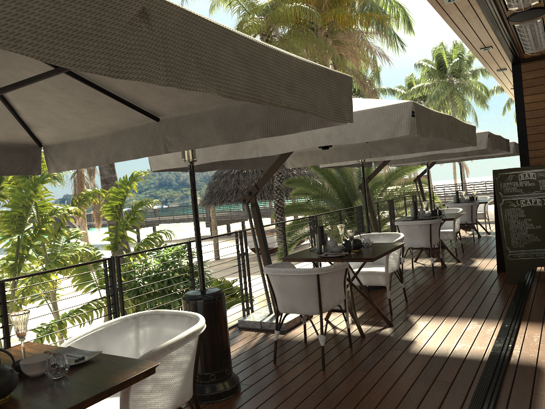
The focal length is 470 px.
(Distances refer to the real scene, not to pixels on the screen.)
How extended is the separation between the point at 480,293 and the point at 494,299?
0.28 metres

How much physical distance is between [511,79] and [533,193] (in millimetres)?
3536

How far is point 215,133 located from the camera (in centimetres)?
255

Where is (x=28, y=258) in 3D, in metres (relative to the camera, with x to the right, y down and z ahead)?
(-3.91, 1.01, 7.57)

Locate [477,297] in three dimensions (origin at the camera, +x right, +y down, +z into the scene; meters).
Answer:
(2.27, 1.13, 5.24)

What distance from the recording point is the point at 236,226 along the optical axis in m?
55.5

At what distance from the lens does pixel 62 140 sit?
325 cm

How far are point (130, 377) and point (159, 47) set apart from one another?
49.1 inches

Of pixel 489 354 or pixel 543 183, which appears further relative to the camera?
pixel 543 183

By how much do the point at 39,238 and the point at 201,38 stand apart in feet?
24.3

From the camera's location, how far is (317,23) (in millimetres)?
17894

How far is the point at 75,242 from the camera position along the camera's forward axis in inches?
416

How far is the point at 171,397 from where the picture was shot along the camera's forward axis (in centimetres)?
219

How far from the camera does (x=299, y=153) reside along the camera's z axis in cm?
611

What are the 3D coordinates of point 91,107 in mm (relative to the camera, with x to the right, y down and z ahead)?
(-1025, -495, 2669)

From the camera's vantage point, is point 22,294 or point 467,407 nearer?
point 467,407

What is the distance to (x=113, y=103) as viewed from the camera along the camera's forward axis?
260 cm

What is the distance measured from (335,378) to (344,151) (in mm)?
3040

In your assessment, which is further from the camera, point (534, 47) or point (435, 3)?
point (534, 47)

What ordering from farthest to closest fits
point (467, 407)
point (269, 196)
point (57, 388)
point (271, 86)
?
1. point (269, 196)
2. point (467, 407)
3. point (57, 388)
4. point (271, 86)

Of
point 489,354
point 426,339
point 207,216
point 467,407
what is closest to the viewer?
point 467,407

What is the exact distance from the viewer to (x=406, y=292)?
5791mm

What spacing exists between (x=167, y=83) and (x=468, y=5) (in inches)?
168
